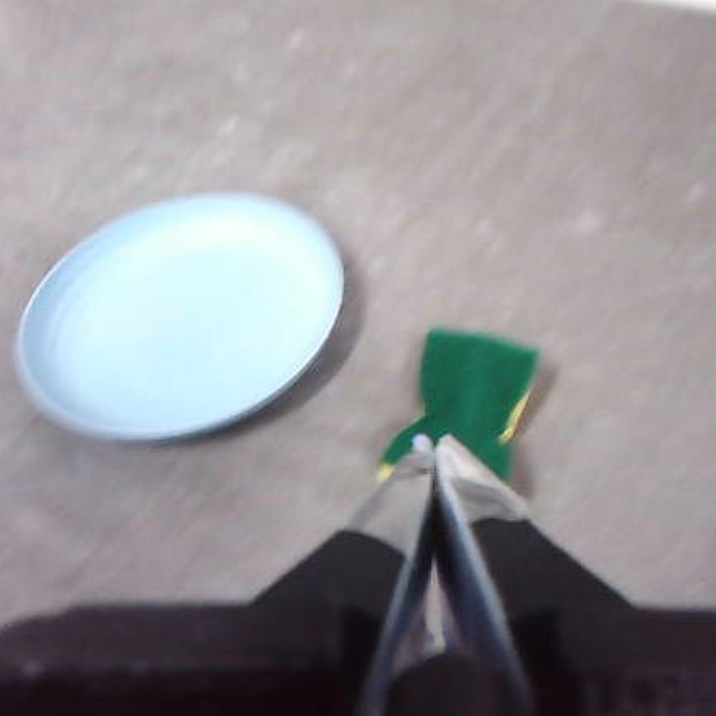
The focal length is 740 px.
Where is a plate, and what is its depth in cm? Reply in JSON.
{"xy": [181, 315], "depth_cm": 49.5}
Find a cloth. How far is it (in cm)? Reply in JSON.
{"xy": [473, 387], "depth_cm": 41.0}
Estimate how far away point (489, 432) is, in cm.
39.5
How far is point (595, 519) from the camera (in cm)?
39.4
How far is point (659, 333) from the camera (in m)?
0.474
